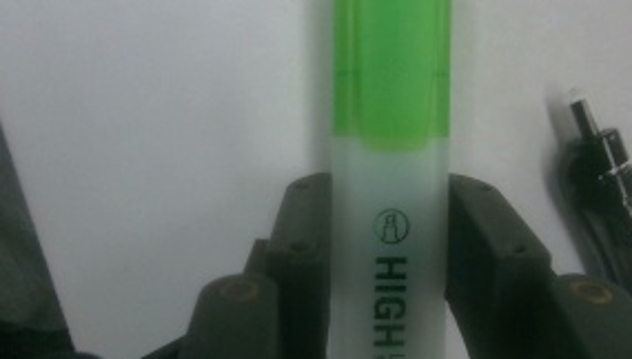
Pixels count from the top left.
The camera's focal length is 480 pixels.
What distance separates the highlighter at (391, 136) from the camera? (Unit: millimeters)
82 millimeters.
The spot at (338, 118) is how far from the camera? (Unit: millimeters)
84 millimeters.
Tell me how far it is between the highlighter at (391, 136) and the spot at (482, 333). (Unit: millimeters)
35 millimeters.
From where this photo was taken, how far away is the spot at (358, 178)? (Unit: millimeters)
82 millimeters.
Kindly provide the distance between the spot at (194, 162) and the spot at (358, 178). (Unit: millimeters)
48 millimeters.
